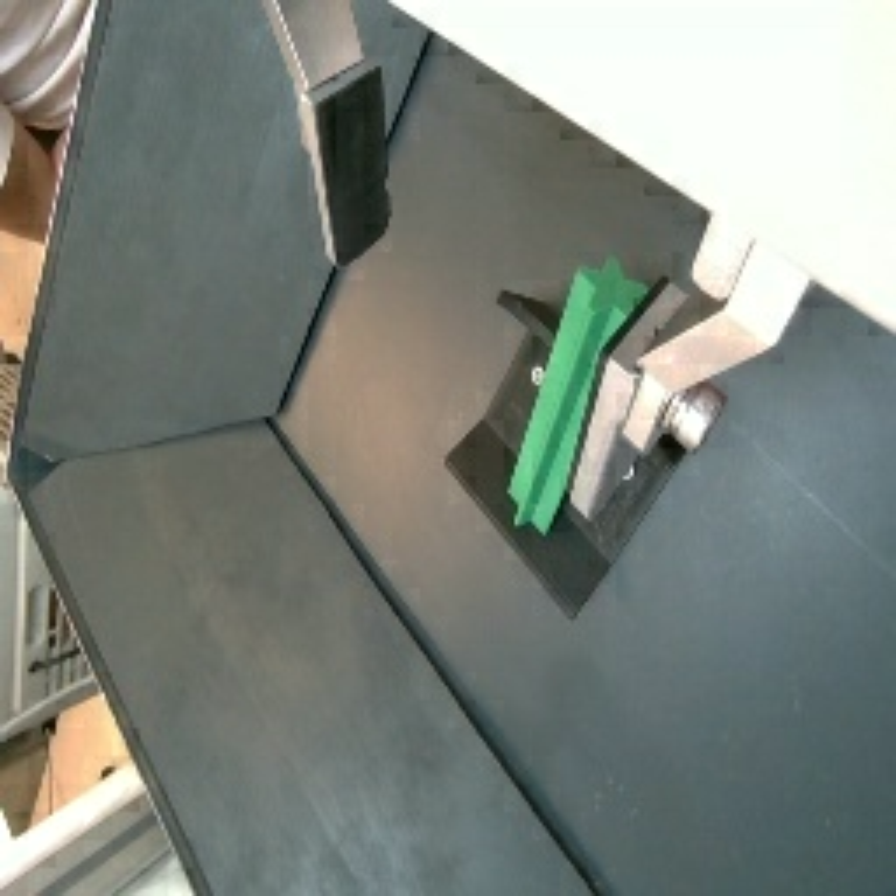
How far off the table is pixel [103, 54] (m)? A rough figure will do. roughly 0.14 m
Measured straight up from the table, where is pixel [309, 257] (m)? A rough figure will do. roughly 0.02 m
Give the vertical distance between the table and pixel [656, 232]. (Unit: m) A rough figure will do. roughly 0.00 m
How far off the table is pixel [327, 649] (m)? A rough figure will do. roughly 0.05 m
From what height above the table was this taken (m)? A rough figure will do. roughly 0.37 m
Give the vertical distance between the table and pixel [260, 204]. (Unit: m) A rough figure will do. roughly 0.05 m
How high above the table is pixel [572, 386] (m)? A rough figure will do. roughly 0.09 m
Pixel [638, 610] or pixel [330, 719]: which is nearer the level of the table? pixel [638, 610]
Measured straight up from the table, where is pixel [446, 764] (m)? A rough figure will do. roughly 0.03 m
